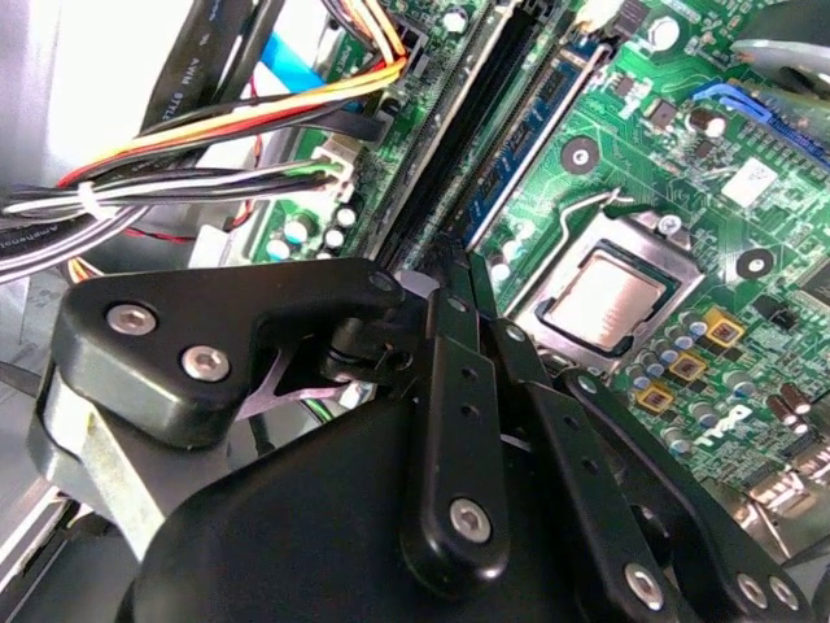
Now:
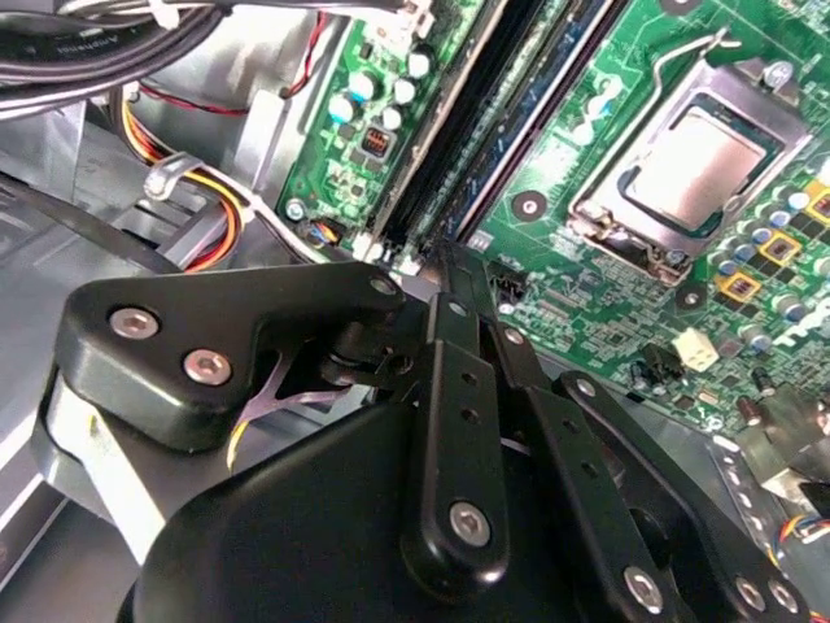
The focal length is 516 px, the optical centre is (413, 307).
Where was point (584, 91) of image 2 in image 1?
[501, 232]
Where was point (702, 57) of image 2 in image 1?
[601, 210]
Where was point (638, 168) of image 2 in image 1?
[553, 298]
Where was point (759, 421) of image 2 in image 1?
hidden
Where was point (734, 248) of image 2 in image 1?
[647, 366]
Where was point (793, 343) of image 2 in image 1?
[711, 443]
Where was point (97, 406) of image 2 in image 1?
on the gripper
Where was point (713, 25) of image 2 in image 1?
[610, 182]
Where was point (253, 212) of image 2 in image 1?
hidden
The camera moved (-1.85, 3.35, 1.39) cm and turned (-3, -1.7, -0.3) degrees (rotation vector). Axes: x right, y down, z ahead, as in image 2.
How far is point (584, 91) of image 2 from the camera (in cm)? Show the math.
Match in image 1: (501, 232)
Lens distortion: small
Without the rotation = (501, 232) rotated by (3, 1.7, 0.3) degrees = (518, 204)
Shift in y = 204 − 91 = 113 px
Pixels from centre = 204 − 307 = -103 px
Depth = (focal length × move down − pixels from centre × move ahead) / shift = (516 × 3.35 − (-103) × 1.39) / 113 = (1728.6 − (-143.17)) / 113 = 1871.77 / 113 = 16.6 cm
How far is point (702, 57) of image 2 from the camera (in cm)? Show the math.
Match in image 1: (601, 210)
Lens distortion: small
Without the rotation = (601, 210) rotated by (3, 1.7, 0.3) degrees = (621, 181)
Shift in y = 181 − 57 = 124 px
Pixels from centre = 181 − 307 = -126 px
Depth = (focal length × move down − pixels from centre × move ahead) / shift = (516 × 3.35 − (-126) × 1.39) / 124 = (1728.6 − (-175.14)) / 124 = 1903.74 / 124 = 15.4 cm
